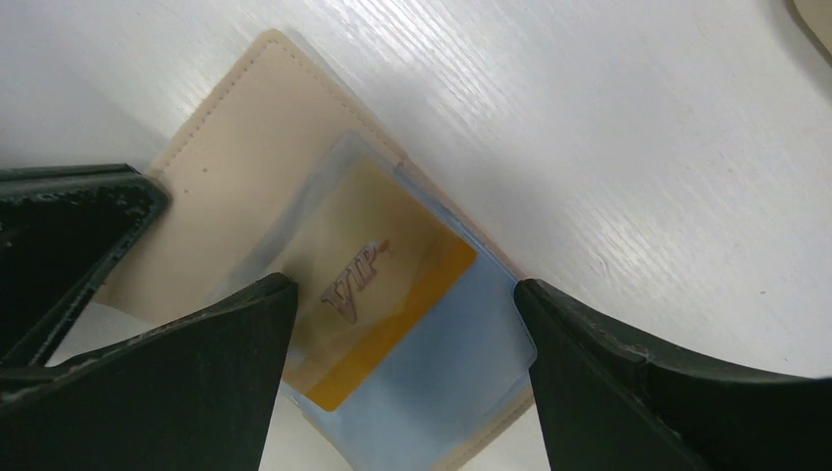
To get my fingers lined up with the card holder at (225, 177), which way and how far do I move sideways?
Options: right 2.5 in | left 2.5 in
left 2.5 in
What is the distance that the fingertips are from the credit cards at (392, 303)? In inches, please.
0.3 in
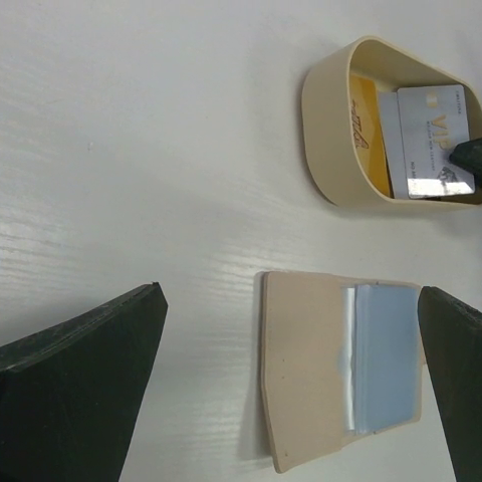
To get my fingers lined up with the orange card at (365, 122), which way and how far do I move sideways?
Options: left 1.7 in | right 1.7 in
right 1.7 in
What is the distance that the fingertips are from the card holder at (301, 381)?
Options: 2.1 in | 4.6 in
4.6 in
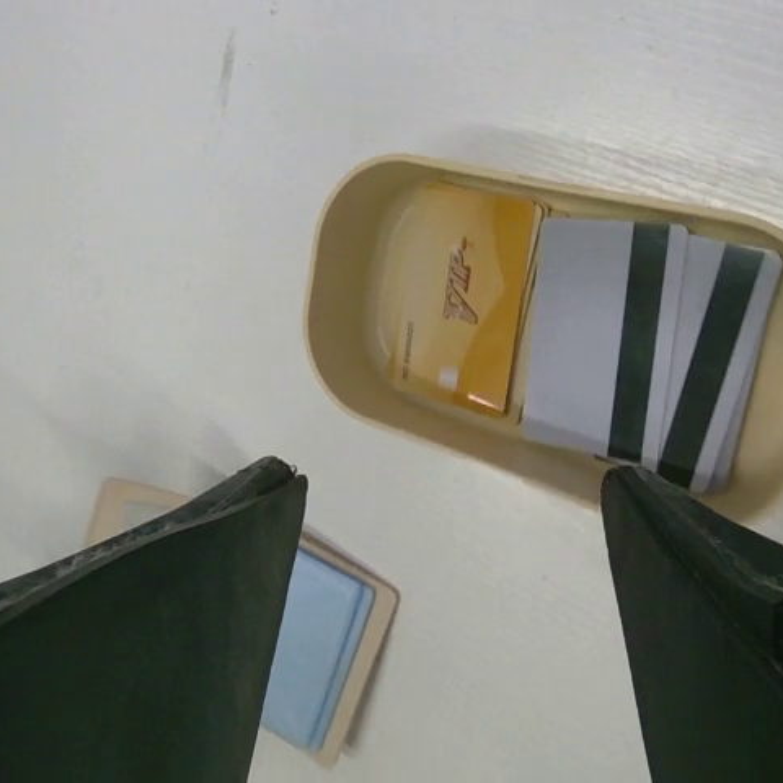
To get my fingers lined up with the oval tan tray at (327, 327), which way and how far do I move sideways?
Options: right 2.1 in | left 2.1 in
left 2.1 in
